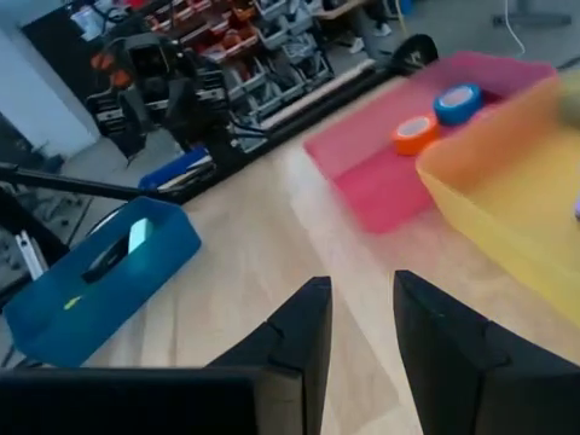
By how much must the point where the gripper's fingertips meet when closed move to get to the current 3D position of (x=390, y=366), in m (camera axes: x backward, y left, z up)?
(-0.183, -0.057, -0.094)

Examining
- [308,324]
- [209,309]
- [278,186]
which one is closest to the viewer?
[308,324]

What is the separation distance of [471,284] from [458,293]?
0.51 inches

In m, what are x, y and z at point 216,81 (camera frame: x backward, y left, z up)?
(-0.557, 0.101, 0.190)

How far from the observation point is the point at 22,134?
4149 millimetres

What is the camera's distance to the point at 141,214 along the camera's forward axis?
0.67m

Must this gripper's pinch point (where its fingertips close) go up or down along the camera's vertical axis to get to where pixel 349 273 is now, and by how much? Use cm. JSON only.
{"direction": "down", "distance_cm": 3.7}

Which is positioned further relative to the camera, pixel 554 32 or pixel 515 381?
pixel 554 32

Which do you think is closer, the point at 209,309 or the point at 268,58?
the point at 209,309

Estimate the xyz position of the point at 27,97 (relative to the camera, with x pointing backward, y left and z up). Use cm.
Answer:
(-404.1, 256.5, 117.8)

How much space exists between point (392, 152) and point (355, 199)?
0.10 metres

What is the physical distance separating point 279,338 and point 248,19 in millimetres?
2321

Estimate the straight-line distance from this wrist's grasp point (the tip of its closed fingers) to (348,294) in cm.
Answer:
27.3

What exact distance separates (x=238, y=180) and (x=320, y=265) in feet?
1.14

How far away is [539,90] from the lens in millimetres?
357

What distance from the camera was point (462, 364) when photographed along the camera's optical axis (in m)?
0.06

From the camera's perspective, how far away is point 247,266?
49.8cm

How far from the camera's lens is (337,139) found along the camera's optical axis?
53.4cm

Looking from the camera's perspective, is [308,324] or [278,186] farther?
[278,186]

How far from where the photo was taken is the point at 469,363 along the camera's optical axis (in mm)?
59

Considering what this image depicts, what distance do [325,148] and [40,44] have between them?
4.13 metres

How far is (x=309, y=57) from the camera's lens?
221.9 cm

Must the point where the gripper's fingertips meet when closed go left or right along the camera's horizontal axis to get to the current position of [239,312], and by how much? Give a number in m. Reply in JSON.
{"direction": "left", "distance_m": 0.074}

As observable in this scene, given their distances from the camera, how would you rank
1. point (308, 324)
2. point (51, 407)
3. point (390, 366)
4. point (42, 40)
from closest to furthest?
point (51, 407), point (308, 324), point (390, 366), point (42, 40)

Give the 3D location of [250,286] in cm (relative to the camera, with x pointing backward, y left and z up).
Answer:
(-46.0, 4.5, -8.1)

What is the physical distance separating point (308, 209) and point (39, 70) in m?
4.44

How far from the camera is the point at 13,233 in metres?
0.71
